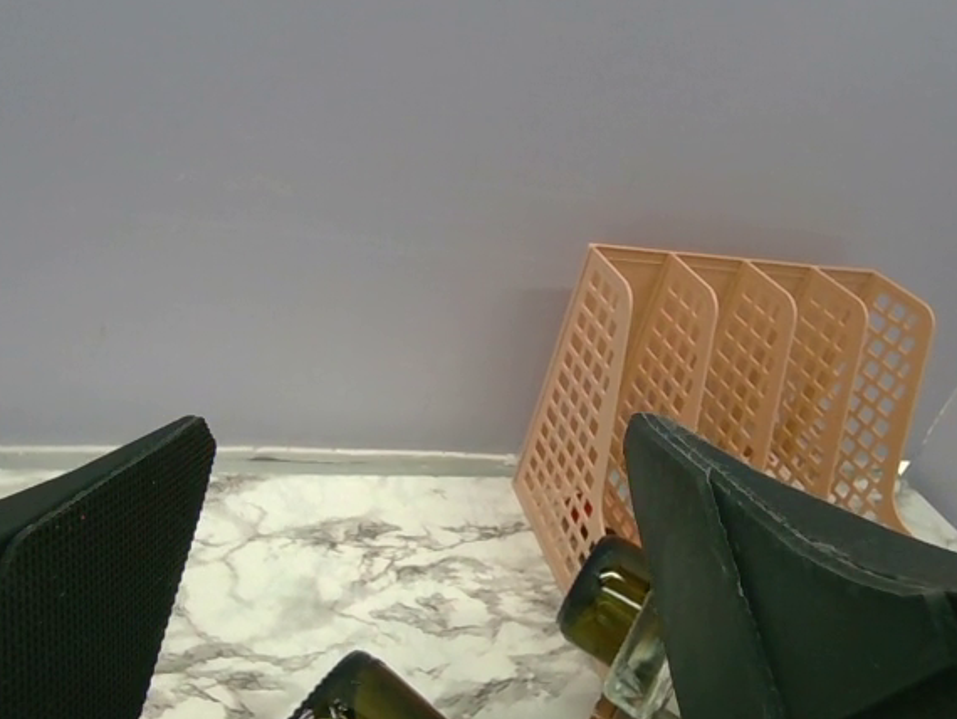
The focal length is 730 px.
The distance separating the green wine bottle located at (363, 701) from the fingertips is fifteen centimetres.
